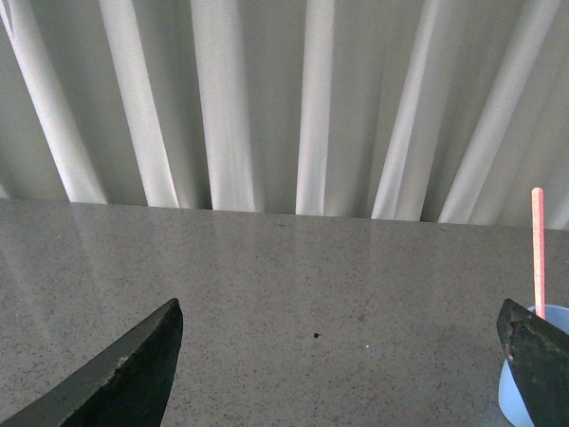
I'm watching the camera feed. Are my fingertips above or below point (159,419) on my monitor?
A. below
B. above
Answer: B
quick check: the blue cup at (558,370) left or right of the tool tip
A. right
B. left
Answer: A
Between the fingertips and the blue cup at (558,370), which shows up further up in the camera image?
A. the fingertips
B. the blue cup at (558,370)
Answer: A
